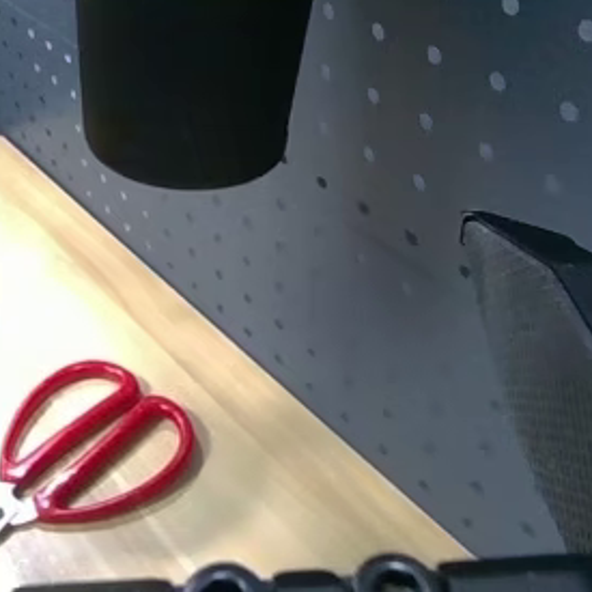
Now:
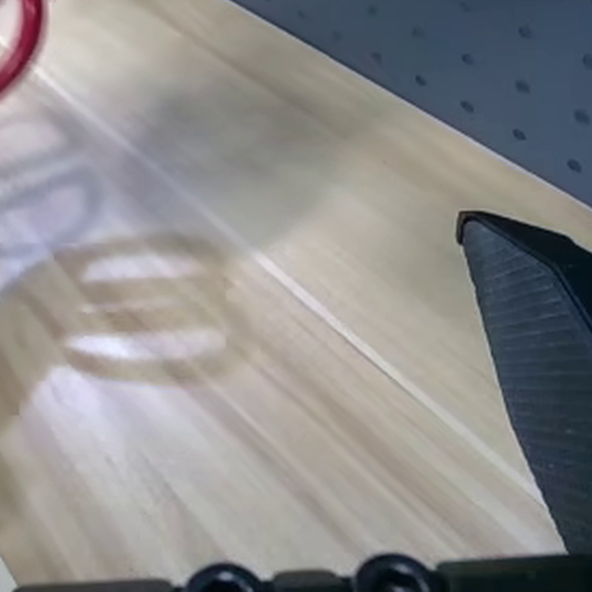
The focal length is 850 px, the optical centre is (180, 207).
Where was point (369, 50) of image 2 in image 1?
[303, 379]
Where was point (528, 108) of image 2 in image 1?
[434, 467]
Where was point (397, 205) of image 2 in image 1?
[314, 532]
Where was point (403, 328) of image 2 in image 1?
out of view
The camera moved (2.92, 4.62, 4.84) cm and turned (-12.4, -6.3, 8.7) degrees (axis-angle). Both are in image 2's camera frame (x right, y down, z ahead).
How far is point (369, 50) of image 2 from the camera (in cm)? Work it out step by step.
Match in image 1: (303, 379)
Lens distortion: small
Corrected for the turn = (303, 379) rotated by (12.4, 6.3, -8.7) degrees = (408, 167)
Shift in y = 167 − 50 = 117 px
Pixels from centre = 167 − 207 = -40 px
Depth = (focal length × move down − pixels from centre × move ahead) ÷ shift = (850 × 4.62 − (-40) × 4.84) ÷ 117 = (3927 − (-193.6)) ÷ 117 = 4120.6 ÷ 117 = 35.2 cm
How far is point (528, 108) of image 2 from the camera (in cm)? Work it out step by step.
Match in image 1: (434, 467)
Lens distortion: small
Corrected for the turn = (434, 467) rotated by (12.4, 6.3, -8.7) degrees = (551, 235)
Shift in y = 235 − 108 = 127 px
Pixels from centre = 235 − 207 = 28 px
Depth = (focal length × move down − pixels from centre × move ahead) ÷ shift = (850 × 4.62 − 28 × 4.84) ÷ 127 = (3927 − 135.52) ÷ 127 = 3791.48 ÷ 127 = 29.9 cm
